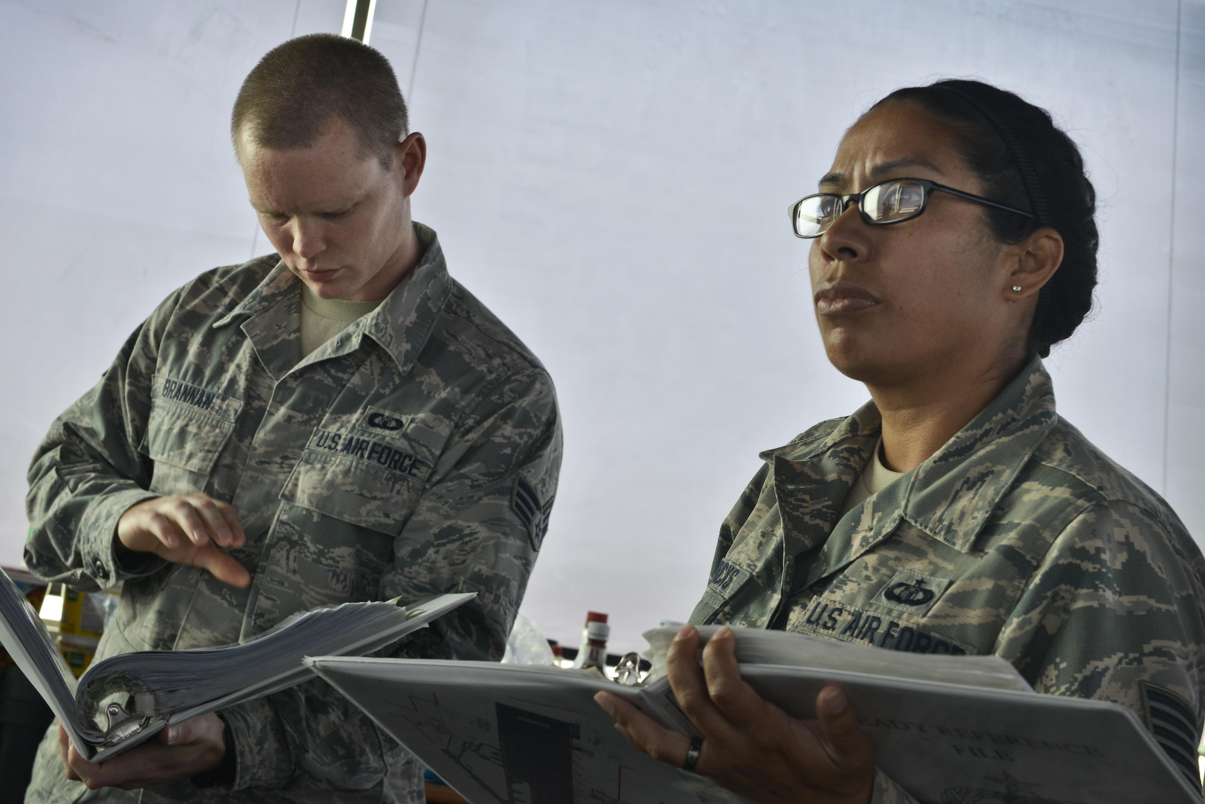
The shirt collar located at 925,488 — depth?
Depth: 112.8 centimetres.
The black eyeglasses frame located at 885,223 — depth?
Depth: 116.7 centimetres.
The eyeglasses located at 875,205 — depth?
Depth: 117.3 centimetres.
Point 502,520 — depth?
Depth: 141.0 centimetres.
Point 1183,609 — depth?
Depth: 97.3 centimetres.
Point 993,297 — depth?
Depth: 116.7 centimetres.
